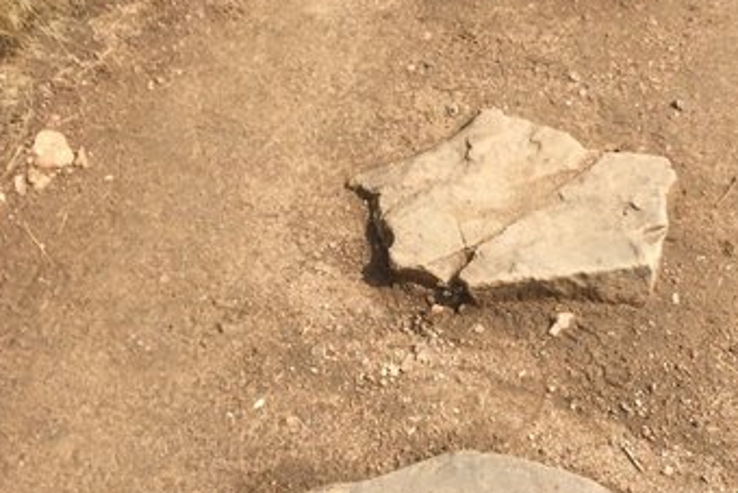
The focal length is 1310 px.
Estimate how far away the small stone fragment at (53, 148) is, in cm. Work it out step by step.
Opposite edges: (30, 151), (75, 151)
Physical size ≈ 10.5 cm
Size in pixels = 75 - 30 = 45 px
Depth = focal length * physical size / size in pixels = 1310 * 10.5 / 45 = 305.7 cm
